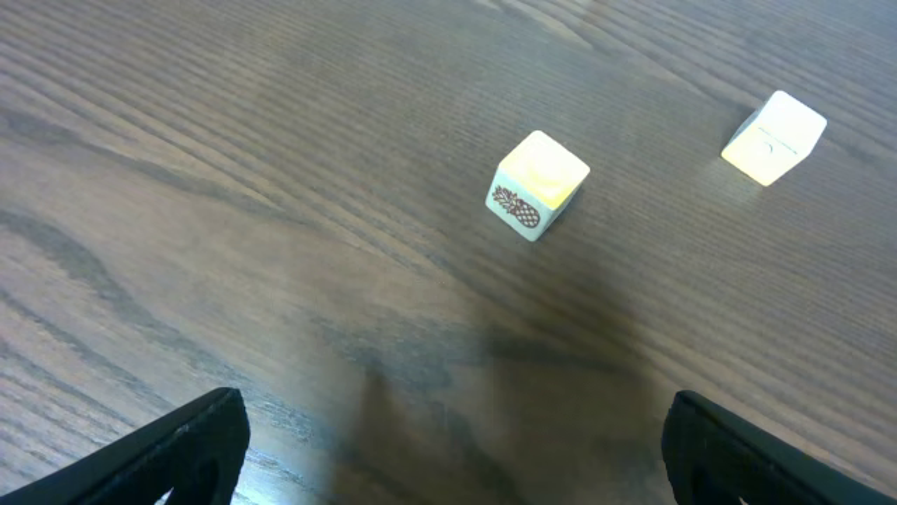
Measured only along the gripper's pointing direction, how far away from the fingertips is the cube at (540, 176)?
108 millimetres
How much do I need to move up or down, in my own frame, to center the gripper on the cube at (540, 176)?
up 19 millimetres
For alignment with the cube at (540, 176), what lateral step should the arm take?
right 36 millimetres
